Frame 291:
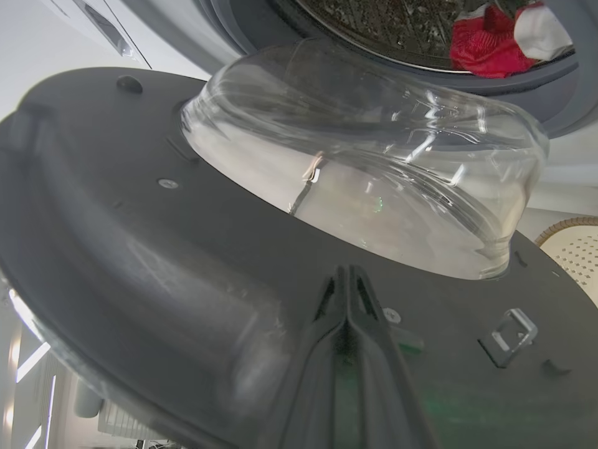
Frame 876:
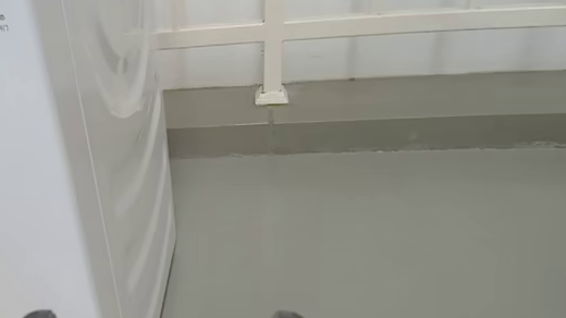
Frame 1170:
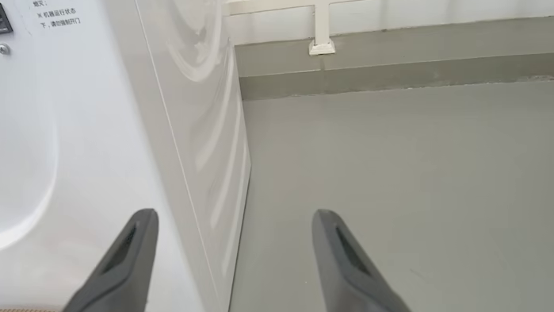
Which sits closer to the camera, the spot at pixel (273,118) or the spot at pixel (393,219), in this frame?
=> the spot at pixel (393,219)
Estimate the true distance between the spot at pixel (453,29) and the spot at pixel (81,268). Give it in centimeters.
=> 129.7 centimeters
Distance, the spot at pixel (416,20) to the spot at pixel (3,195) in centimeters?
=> 131.5 centimeters
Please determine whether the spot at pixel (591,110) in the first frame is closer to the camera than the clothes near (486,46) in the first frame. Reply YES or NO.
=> YES
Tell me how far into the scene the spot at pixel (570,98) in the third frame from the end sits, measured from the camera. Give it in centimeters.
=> 22.1 centimeters
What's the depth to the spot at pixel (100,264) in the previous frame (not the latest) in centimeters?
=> 45.2 centimeters
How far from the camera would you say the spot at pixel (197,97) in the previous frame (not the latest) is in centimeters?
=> 144.6 centimeters
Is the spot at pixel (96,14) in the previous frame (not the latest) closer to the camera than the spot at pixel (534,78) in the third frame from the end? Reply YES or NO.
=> NO
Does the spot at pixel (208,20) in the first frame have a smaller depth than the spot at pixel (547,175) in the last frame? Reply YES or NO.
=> YES
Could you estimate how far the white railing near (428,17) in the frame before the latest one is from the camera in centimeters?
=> 138.4 centimeters
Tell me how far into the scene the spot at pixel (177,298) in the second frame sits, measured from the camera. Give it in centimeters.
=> 82.4 centimeters
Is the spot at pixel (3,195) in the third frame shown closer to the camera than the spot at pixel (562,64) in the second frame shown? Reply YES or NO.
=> YES
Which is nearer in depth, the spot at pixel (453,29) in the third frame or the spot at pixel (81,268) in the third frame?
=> the spot at pixel (81,268) in the third frame
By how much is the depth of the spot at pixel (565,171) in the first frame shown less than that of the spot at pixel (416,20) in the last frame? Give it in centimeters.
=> 103.7 centimeters
